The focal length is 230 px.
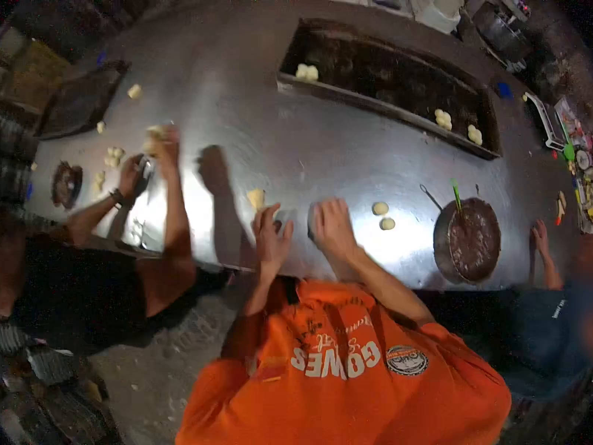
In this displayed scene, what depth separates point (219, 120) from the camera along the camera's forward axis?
60.3 centimetres

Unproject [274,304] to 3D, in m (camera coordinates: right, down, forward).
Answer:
(-0.046, 0.177, 0.470)

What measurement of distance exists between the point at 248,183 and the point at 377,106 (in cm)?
44.2

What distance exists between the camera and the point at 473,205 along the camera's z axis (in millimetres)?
532

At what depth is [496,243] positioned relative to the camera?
542mm

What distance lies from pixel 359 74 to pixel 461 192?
49.8 centimetres

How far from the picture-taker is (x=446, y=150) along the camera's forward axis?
1.940 ft

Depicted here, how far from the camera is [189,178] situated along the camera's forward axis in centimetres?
58.9

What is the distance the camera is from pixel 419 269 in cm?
55.7

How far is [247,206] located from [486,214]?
732mm

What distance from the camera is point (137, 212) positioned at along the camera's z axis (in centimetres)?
57.8

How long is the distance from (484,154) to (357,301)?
70.0 centimetres

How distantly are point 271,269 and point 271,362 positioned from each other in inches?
8.52

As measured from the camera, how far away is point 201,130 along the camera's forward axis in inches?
23.83

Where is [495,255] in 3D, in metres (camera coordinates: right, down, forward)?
(0.670, 0.105, 0.541)

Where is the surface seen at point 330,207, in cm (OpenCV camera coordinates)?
(7.6, -3.4, 51.2)

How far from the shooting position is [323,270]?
22.31 inches
